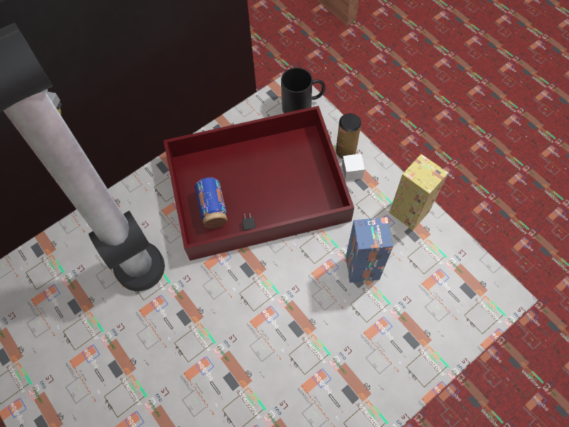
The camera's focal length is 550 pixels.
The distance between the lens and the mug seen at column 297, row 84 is 1.5 m.
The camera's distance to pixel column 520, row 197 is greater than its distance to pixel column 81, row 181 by 1.5 m.
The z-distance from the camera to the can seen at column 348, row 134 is 1.3 m.
